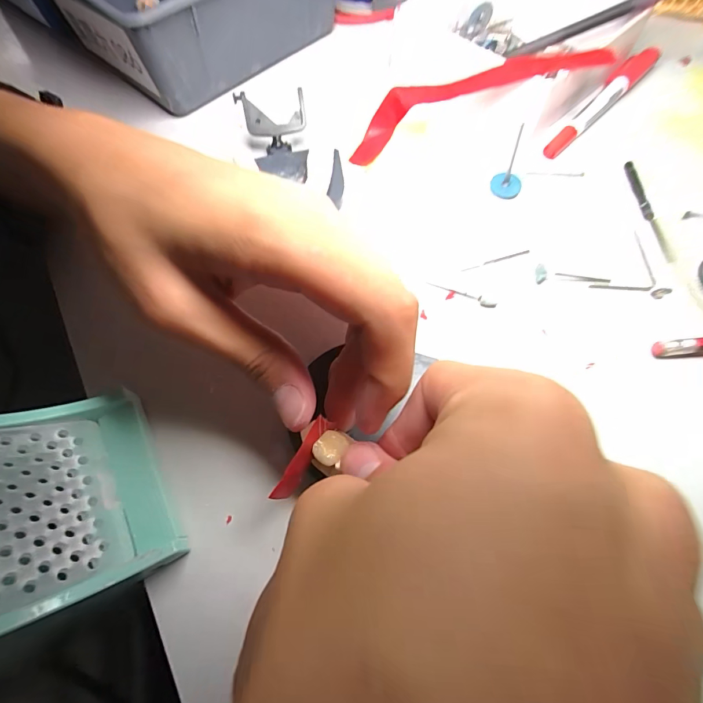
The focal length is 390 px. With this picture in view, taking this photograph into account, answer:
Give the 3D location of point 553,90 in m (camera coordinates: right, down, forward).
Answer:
(0.121, -0.156, 0.231)

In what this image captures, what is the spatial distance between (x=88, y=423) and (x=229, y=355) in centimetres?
8.6

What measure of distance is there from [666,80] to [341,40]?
259mm

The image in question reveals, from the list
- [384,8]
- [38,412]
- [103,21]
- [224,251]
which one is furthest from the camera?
[384,8]

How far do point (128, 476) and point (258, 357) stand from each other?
8.3cm

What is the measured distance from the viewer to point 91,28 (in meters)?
0.263

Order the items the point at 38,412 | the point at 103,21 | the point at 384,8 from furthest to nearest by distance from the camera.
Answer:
the point at 384,8
the point at 103,21
the point at 38,412

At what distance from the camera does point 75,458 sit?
157mm

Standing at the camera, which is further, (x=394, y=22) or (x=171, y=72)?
(x=394, y=22)

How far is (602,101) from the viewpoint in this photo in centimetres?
26.4

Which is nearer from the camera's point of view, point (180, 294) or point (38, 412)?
point (180, 294)

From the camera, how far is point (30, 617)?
12.0 cm

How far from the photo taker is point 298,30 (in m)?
0.292

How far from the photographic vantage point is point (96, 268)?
202 mm

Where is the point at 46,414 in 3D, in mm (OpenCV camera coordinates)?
(-125, 26, 158)

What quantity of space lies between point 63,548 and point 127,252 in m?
0.107

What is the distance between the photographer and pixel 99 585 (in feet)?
0.437

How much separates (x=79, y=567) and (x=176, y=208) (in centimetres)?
12.9

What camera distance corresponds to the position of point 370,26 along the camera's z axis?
1.075 ft

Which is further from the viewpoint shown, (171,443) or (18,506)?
(171,443)

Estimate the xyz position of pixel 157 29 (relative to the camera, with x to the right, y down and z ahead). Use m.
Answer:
(-0.112, -0.186, 0.224)

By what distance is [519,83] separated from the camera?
0.749ft

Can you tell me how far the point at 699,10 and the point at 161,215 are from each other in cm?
46.1
